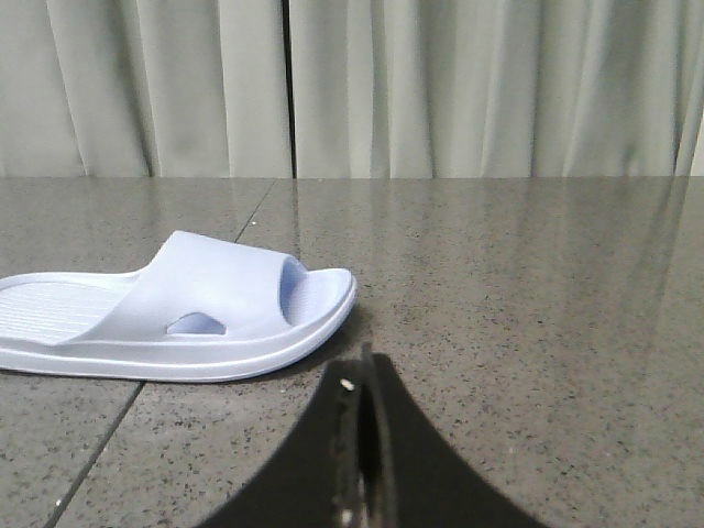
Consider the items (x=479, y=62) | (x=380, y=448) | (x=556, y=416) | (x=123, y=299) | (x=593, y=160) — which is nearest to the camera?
(x=380, y=448)

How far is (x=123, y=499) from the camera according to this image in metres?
0.222

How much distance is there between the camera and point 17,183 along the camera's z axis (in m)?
0.721

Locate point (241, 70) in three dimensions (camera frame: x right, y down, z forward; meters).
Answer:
(-0.139, -0.233, 0.704)

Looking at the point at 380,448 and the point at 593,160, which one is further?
the point at 593,160

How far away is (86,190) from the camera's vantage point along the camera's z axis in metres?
0.682

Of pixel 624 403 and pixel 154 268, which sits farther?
pixel 154 268

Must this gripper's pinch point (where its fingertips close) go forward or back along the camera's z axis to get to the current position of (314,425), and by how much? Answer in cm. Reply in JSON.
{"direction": "back", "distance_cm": 3.1}

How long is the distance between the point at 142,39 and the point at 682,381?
68.2 centimetres

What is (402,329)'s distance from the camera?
349 millimetres

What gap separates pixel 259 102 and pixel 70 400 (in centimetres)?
51.4

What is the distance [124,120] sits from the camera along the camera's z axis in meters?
0.728

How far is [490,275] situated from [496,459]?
205 mm

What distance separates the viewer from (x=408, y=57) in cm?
66.4

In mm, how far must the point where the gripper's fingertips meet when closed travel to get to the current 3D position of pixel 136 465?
168

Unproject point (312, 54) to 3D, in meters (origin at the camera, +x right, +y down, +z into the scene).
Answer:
(-0.045, -0.246, 0.680)

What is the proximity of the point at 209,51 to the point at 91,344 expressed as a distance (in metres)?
0.523

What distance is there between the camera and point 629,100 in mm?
704

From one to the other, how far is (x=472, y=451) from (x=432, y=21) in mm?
559

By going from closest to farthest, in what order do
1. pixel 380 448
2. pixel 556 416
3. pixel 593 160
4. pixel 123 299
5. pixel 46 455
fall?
1. pixel 380 448
2. pixel 46 455
3. pixel 556 416
4. pixel 123 299
5. pixel 593 160

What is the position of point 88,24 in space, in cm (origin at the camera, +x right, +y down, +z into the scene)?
(-32.4, -28.1, 68.0)

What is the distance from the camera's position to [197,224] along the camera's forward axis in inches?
21.80

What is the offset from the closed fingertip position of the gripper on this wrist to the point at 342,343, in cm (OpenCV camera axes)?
(-0.7, 2.5, 21.7)

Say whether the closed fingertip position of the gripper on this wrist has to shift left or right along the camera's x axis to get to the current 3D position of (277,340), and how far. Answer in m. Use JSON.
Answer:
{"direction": "left", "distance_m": 0.042}

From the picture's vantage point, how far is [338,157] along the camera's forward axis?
0.735 m

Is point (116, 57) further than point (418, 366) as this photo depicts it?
Yes

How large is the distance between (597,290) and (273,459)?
37.7 centimetres
